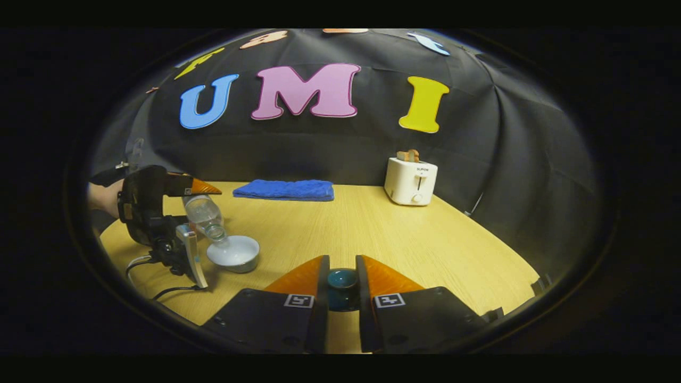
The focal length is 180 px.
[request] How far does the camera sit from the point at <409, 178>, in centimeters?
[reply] about 49.0 centimeters
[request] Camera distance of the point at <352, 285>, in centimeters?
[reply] about 10.3 centimeters
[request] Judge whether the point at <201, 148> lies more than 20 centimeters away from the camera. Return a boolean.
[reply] true
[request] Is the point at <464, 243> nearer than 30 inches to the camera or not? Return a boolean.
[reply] true
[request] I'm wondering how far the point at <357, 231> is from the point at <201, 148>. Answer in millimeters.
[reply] about 803 millimeters
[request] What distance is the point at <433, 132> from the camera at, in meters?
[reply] about 0.574 meters
